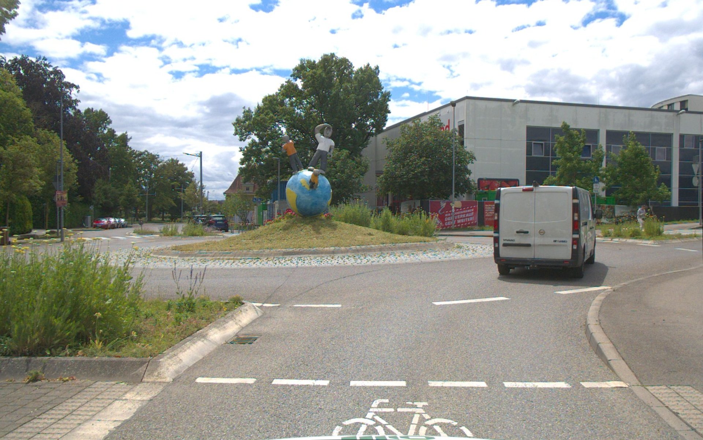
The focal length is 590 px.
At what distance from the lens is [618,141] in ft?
174

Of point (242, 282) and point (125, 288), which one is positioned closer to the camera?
point (125, 288)

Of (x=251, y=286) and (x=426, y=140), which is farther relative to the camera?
(x=426, y=140)

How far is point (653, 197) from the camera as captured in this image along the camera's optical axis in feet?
146

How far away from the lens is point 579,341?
687 cm

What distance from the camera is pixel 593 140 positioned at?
170 feet

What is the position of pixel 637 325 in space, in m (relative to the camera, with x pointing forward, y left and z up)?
(7.09, -3.36, -1.25)

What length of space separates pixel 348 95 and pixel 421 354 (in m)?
50.5

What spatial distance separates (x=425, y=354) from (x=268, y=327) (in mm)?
2437

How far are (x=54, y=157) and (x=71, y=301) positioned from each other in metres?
40.8

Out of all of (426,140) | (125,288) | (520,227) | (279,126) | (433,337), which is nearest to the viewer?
(125,288)

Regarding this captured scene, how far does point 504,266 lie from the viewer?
1310 cm

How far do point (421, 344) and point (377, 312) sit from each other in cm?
204

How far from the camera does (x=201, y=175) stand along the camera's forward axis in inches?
2783

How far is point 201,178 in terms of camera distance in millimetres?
70772

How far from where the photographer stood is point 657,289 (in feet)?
33.1

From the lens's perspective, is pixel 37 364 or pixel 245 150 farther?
pixel 245 150

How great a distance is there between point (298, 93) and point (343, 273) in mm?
49472

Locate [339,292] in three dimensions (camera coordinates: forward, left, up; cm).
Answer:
(1098, 33, -134)

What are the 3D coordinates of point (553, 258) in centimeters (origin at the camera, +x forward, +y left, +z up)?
(1218, -403, -83)

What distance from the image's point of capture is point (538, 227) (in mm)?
12375

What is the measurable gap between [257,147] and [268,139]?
1.48 metres

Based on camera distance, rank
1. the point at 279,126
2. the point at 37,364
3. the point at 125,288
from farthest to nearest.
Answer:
the point at 279,126 > the point at 125,288 > the point at 37,364
